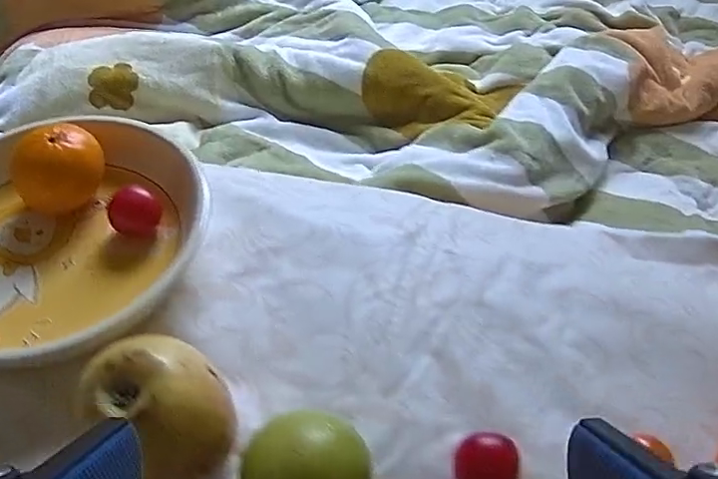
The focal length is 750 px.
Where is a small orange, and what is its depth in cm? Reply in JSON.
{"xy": [59, 163], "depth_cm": 40.1}
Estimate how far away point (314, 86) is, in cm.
81.1
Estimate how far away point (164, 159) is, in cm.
43.5
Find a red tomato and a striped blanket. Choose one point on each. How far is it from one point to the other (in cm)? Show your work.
Red tomato: pixel (486, 460), depth ≈ 29.5 cm
Striped blanket: pixel (364, 32), depth ≈ 84.1 cm
Difference across the image ≈ 34.2 cm
Depth difference = 84.1 − 29.5 = 54.6 cm
Total distance = √(difference across the image² + depth difference²) = √(34.2² + 54.6²) = 64.4 cm
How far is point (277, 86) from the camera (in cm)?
82.0
